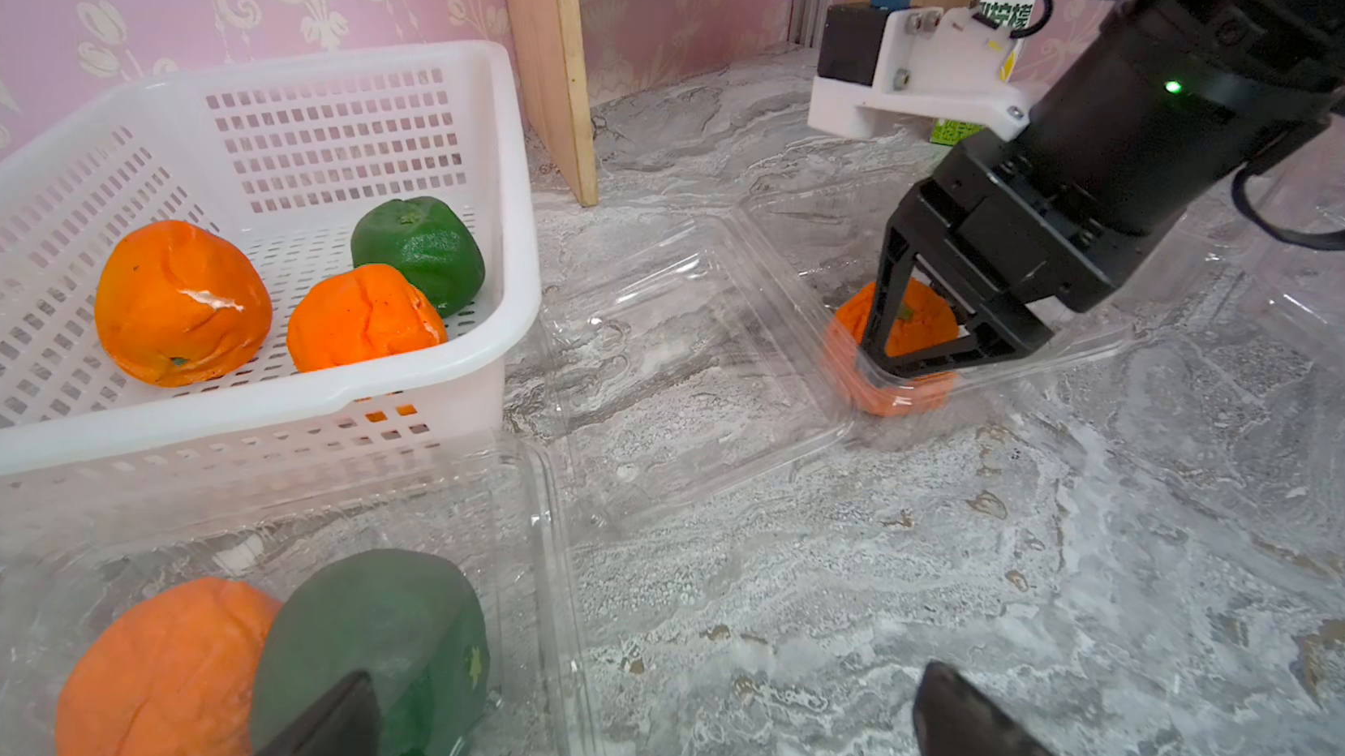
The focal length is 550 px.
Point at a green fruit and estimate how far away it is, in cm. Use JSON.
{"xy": [381, 646], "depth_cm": 15.6}
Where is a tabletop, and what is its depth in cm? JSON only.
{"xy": [973, 579], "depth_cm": 22.6}
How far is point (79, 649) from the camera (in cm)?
22.2
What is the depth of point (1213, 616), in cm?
21.2
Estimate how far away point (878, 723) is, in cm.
19.3
